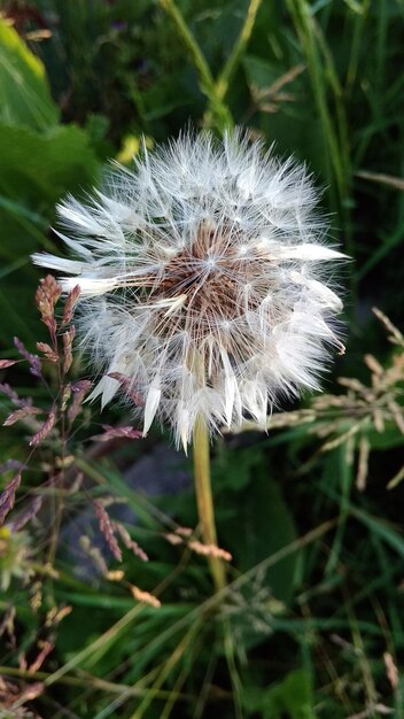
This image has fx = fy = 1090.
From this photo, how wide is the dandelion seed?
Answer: around 0.049 metres
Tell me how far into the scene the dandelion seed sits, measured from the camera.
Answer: around 0.178 metres
